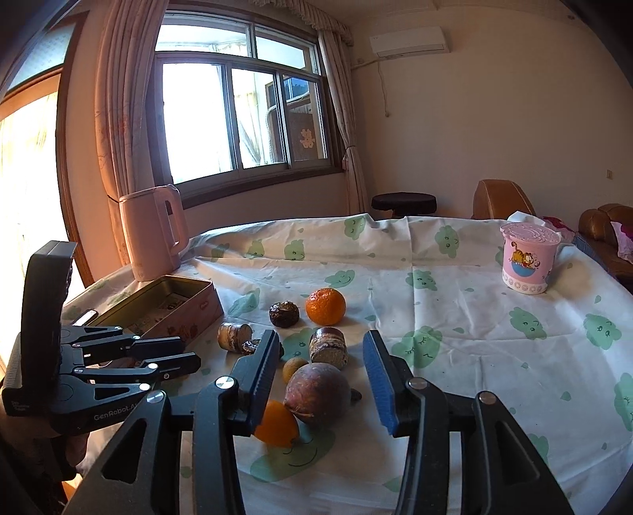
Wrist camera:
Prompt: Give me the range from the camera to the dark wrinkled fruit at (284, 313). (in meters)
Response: 0.279

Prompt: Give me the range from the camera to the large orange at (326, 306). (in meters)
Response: 0.265

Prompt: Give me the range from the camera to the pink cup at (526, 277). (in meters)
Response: 0.248

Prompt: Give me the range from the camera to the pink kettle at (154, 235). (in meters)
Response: 0.470

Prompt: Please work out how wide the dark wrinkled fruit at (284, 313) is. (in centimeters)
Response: 3.5

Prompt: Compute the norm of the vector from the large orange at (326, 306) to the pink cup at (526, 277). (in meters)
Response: 0.284

